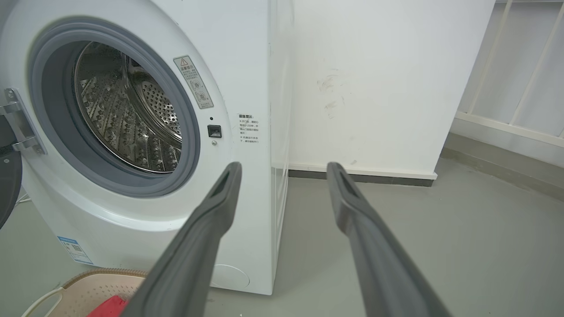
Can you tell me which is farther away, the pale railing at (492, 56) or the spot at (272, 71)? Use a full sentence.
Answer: Looking at the pale railing at (492, 56) and the spot at (272, 71), the one further back is the pale railing at (492, 56).
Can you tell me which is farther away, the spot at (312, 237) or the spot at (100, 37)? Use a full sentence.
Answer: Looking at the spot at (312, 237) and the spot at (100, 37), the one further back is the spot at (312, 237).
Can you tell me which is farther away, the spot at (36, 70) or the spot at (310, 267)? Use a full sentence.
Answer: Looking at the spot at (36, 70) and the spot at (310, 267), the one further back is the spot at (310, 267).
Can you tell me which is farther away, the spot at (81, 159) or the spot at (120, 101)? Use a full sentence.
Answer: Looking at the spot at (81, 159) and the spot at (120, 101), the one further back is the spot at (120, 101).
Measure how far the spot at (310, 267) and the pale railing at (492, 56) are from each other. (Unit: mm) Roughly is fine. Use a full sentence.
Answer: The actual distance between the spot at (310, 267) and the pale railing at (492, 56) is close to 1430 mm.
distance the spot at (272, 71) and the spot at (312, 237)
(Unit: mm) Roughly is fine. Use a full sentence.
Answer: The vector from the spot at (272, 71) to the spot at (312, 237) has a length of 636 mm.
